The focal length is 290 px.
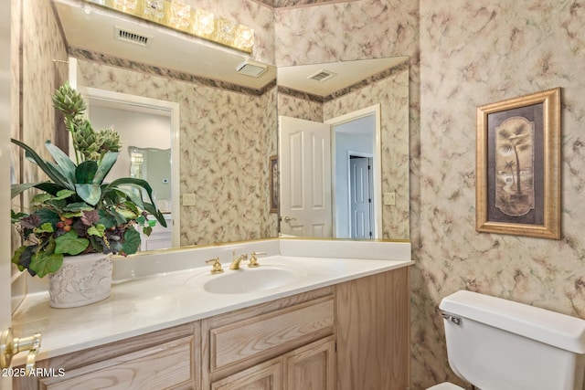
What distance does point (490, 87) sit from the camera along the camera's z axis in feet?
4.29

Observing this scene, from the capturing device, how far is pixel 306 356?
117 cm

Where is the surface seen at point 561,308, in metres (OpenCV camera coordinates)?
(1.05, 0.44, 1.13)

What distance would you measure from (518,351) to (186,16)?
206 centimetres

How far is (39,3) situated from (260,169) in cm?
115

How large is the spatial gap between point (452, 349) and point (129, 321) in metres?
1.26

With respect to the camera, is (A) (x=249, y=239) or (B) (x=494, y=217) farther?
(A) (x=249, y=239)

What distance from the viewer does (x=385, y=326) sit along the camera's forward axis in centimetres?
144

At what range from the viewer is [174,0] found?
1.45 m

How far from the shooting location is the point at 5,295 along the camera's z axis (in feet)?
1.68

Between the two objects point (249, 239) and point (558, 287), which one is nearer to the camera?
point (558, 287)

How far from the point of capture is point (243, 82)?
66.4 inches

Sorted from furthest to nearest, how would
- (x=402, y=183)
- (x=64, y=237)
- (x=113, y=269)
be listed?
(x=402, y=183) → (x=113, y=269) → (x=64, y=237)

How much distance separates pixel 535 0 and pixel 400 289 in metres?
1.39

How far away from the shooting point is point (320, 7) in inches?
69.0

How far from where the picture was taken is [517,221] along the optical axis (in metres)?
1.24

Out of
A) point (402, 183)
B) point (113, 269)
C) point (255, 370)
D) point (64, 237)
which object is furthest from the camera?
point (402, 183)

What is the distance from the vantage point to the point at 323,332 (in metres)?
1.22

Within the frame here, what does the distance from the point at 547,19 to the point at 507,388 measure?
4.73ft

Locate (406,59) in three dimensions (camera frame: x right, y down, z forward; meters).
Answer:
(0.63, -0.75, 1.62)

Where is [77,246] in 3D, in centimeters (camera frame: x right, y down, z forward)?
(-66, 16, 88)

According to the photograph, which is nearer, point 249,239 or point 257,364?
point 257,364

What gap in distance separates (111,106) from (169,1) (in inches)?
24.3
